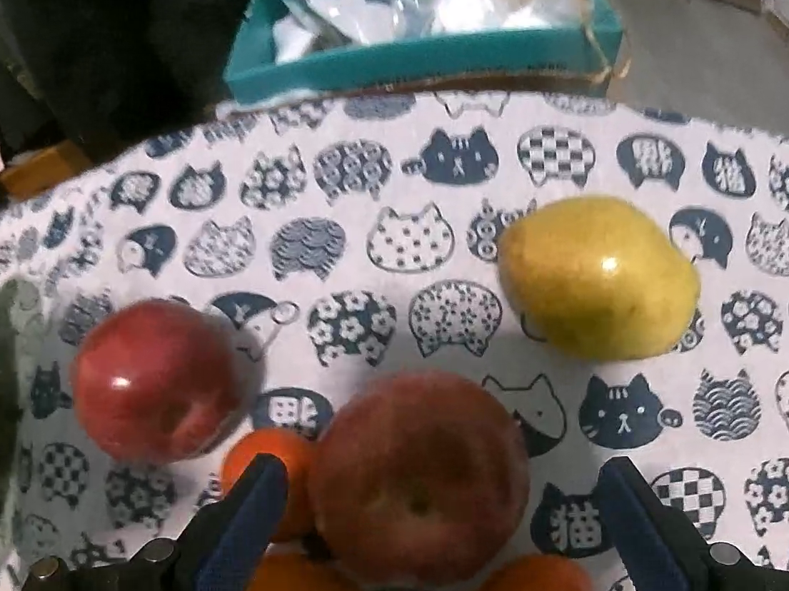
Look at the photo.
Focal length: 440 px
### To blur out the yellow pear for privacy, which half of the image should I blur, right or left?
Right

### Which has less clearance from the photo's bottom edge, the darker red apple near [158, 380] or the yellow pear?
The darker red apple

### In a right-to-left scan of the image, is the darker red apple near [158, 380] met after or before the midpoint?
After

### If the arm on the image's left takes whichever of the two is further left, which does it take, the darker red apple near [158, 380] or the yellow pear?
The darker red apple

